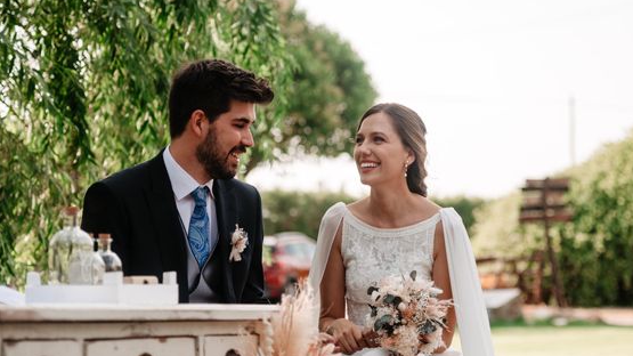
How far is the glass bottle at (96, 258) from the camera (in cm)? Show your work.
Edge pixels: (93, 238), (93, 284)
Real size ≈ 12.9 cm
Apparent size = 284 − 238 = 46 px
Focal length ≈ 1060 px
Distance = focal length × real size / apparent size = 1060 × 12.9 / 46 = 297.3 cm
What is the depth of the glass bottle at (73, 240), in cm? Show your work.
Edge pixels: (71, 205), (70, 283)
Real size ≈ 22.0 cm
Apparent size = √((71 − 70)² + (283 − 205)²) = 78 px
Distance = focal length × real size / apparent size = 1060 × 22.0 / 78 = 299.0 cm
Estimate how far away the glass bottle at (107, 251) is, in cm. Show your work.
Edge pixels: (100, 234), (115, 272)
Real size ≈ 11.8 cm
Apparent size = √((115 − 100)² + (272 − 234)²) = 41 px
Distance = focal length × real size / apparent size = 1060 × 11.8 / 41 = 305.1 cm
